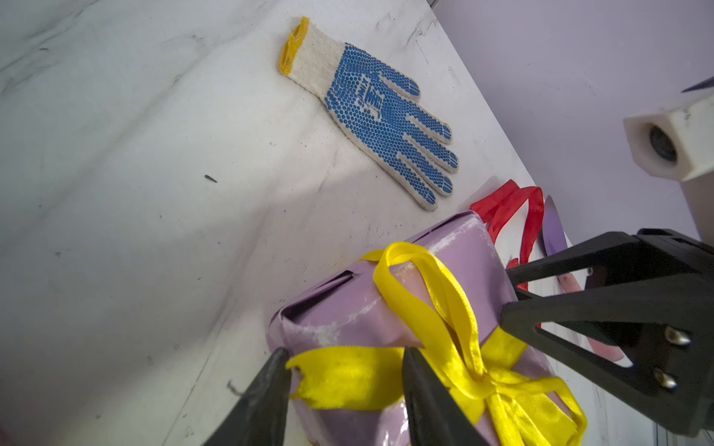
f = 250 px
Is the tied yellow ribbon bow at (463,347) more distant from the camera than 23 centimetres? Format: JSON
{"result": false}
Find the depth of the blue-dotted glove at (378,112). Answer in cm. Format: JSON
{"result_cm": 25.5}
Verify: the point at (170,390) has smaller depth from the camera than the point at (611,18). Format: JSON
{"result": true}
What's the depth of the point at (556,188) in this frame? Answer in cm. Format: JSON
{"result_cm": 46.4}
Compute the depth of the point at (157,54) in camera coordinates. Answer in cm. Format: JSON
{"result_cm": 16.8}
